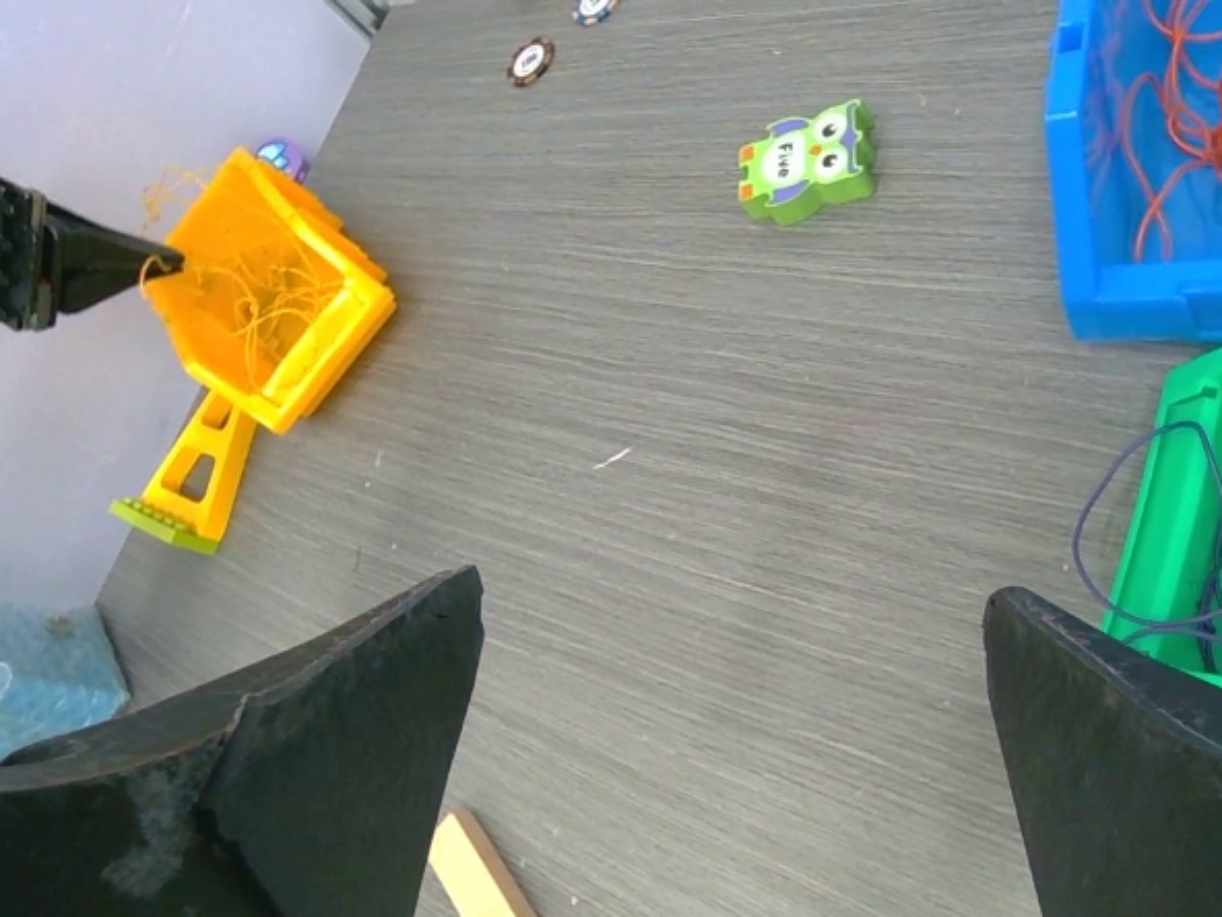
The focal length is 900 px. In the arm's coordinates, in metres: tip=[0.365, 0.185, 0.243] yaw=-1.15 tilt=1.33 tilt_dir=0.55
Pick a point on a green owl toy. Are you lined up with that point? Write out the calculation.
Green owl toy: pixel (804, 166)
Where the gripper would land if it went straight down: (1016, 764)
Offset right in the picture ≈ -0.064 m
Offset up in the picture ≈ 0.294 m
Picture right, in the arm's axes = (cos(yaw), sin(yaw)) = (cos(-1.15), sin(-1.15)) = (0.408, -0.913)
Picture up, in the arm's axes = (-sin(yaw), cos(yaw)) = (0.913, 0.408)
Move = offset right · picture right + offset up · picture up = -0.064 · (0.408, -0.913) + 0.294 · (0.913, 0.408) = (0.242, 0.178) m
New position = tip + move = (0.365, 0.185) + (0.242, 0.178) = (0.607, 0.363) m
Distance to move = √(0.242² + 0.178²) = 0.300 m
Lined up (within 0.02 m)? 0.300 ≥ 0.02, so no
